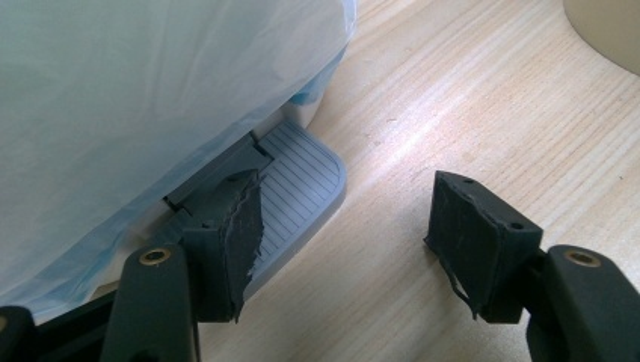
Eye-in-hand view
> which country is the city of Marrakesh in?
Morocco
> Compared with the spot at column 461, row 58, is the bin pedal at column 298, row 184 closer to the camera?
yes
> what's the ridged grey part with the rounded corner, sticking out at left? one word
Pedal
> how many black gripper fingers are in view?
There are two black gripper fingers in view.
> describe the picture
A black two-finger gripper is open above a light wood-grain surface, next to a ridged grey pedal under a pale bluish plastic bag, with part of a beige round object in the top right corner.
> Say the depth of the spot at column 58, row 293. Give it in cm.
approximately 8.3 centimetres
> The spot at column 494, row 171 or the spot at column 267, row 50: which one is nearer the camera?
the spot at column 267, row 50
